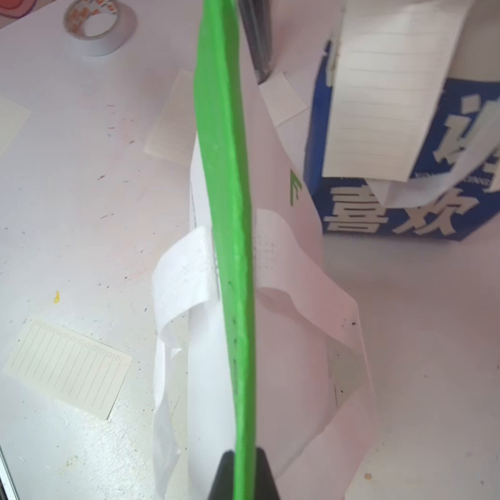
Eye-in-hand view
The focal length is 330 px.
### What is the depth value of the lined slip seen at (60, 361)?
38.4 centimetres.

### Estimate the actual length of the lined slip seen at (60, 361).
13.7 centimetres.

